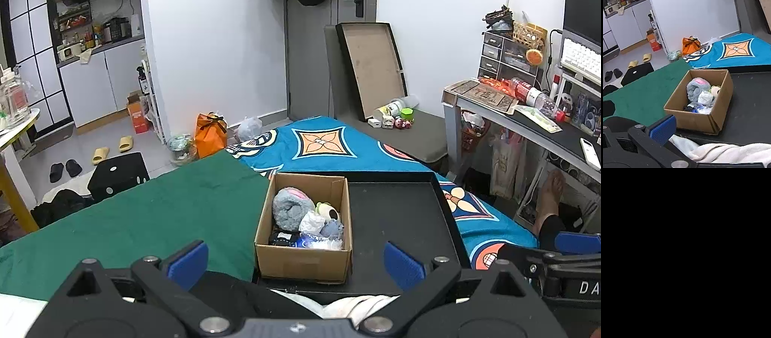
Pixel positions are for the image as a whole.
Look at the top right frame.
From where the camera stands, is the spot at pixel [757, 1] or the spot at pixel [656, 131] closer? Tell me briefly.
Should be the spot at pixel [656, 131].
Who is nearer to the camera, the spot at pixel [719, 5] or the spot at pixel [663, 43]? Tell me briefly.
The spot at pixel [719, 5], I think.
What is the distance between the camera and the spot at pixel [622, 13]? Tell me briefly.
About 2.53 m from the camera.
I need to know if the spot at pixel [625, 33] is closer than 4 m to the camera.
Yep.
For this image, determine the depth of the spot at pixel [648, 80]. Tell me briefly.
The spot at pixel [648, 80] sits about 0.89 m away.
dist the spot at pixel [622, 13] to the spot at pixel [663, 43]? Tell me briefly.
1.18 m or so.
